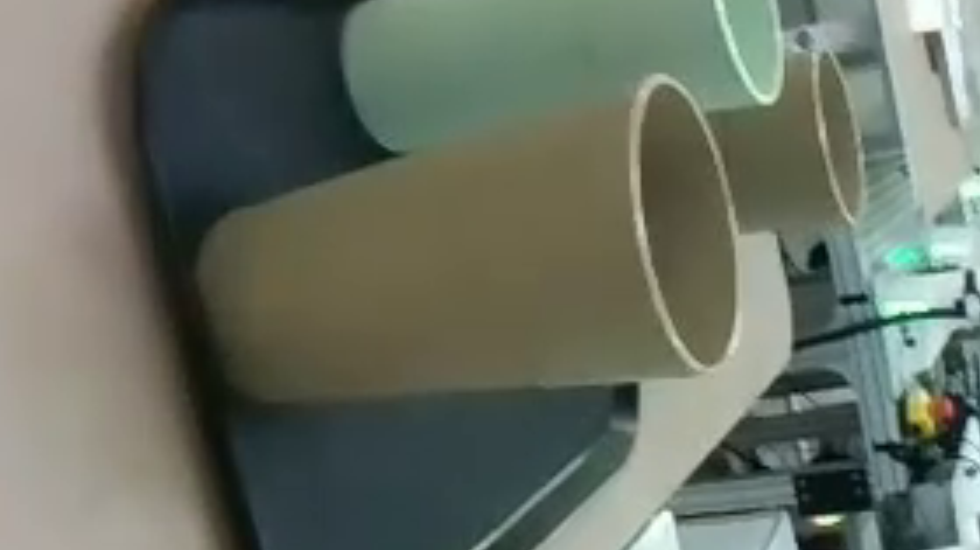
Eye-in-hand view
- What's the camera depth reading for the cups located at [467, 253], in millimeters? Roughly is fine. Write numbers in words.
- three hundred thirty-three millimetres
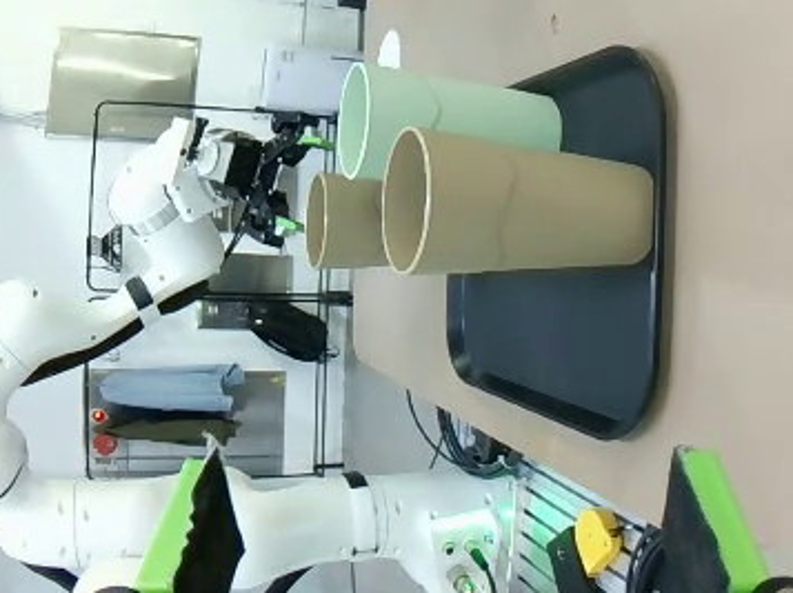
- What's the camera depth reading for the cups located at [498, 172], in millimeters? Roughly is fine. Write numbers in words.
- four hundred forty-one millimetres
